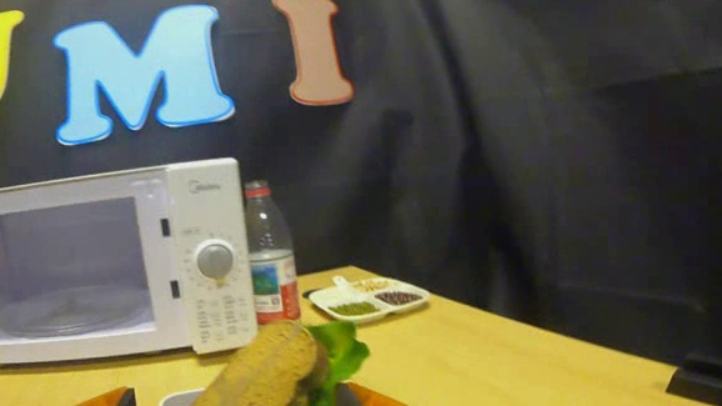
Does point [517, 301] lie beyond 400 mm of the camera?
yep
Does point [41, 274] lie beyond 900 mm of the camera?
nope
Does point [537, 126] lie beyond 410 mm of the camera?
yep
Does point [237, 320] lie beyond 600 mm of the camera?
nope
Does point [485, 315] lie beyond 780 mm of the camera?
nope
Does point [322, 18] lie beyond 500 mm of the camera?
yep
